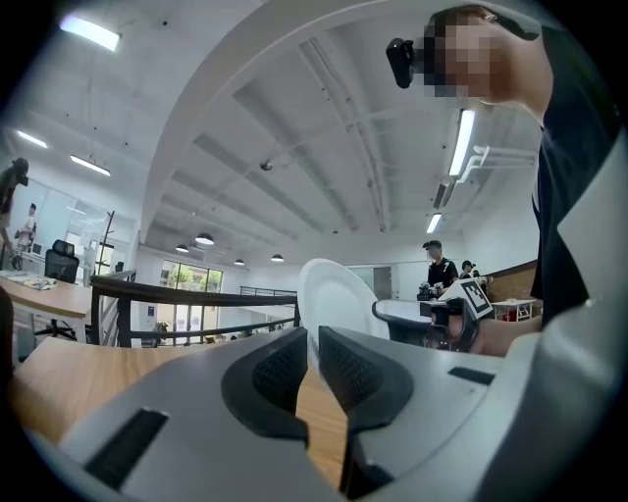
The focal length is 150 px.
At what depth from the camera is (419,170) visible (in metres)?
2.643

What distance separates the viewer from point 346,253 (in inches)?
260.75

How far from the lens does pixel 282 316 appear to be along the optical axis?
746.8 centimetres

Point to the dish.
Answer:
(340,294)

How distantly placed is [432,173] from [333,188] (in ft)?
8.254

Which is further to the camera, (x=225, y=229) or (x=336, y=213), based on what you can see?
(x=225, y=229)

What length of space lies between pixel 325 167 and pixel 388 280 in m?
5.655

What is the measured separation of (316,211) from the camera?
534.4cm

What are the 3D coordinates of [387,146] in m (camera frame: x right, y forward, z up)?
(1.406, 2.300, 2.019)

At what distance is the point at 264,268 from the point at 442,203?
27.675 feet

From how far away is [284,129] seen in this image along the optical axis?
89.84 inches

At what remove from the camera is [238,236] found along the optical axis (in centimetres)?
714.6

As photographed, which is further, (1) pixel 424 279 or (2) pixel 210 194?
(1) pixel 424 279

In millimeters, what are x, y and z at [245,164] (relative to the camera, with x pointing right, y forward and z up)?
(-1667, 3219, 2219)

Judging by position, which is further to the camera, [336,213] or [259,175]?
[336,213]

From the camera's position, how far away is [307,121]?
6.849ft

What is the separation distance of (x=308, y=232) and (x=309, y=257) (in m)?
1.220

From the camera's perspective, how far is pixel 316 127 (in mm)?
2211
